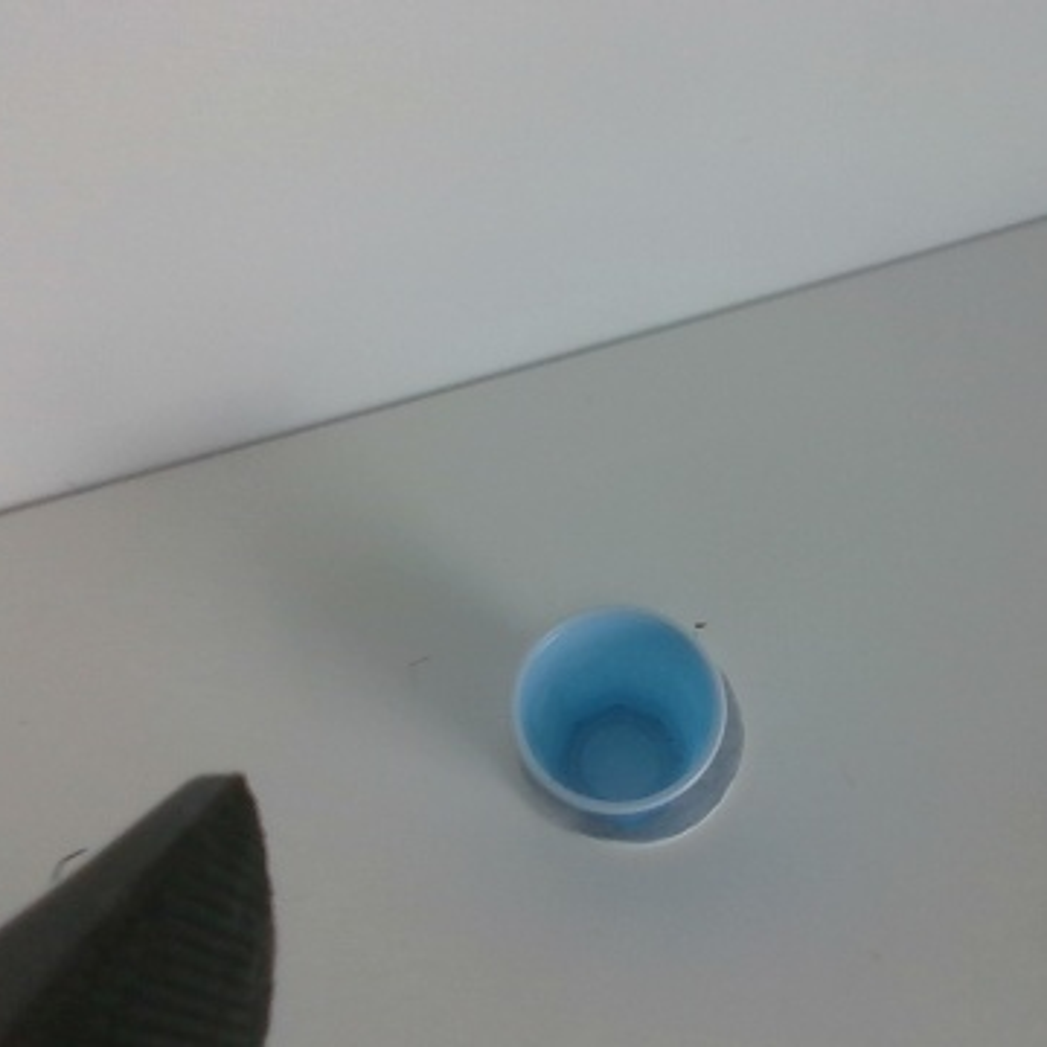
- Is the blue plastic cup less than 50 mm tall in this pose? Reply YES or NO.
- NO.
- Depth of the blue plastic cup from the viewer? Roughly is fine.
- 510 mm.
